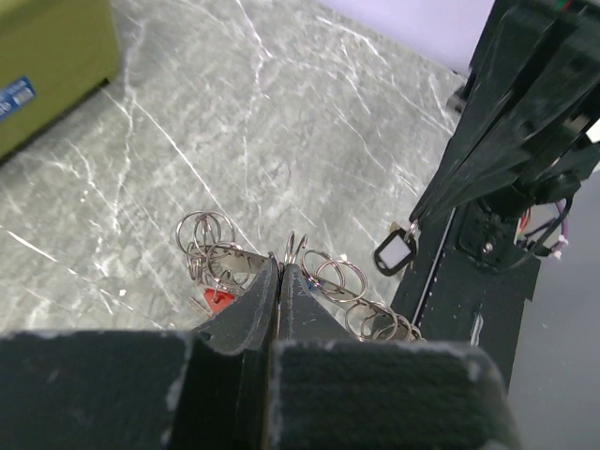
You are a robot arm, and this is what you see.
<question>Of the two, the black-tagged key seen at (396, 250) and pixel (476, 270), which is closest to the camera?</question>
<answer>the black-tagged key seen at (396, 250)</answer>
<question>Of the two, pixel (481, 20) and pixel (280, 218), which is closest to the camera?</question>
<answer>pixel (280, 218)</answer>
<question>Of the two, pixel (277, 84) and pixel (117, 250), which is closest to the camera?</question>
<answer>pixel (117, 250)</answer>
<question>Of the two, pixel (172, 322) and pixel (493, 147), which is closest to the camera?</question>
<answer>pixel (493, 147)</answer>
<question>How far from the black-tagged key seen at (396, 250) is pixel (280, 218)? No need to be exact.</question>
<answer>223 millimetres</answer>
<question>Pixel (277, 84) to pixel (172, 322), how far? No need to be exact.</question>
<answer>369 millimetres</answer>
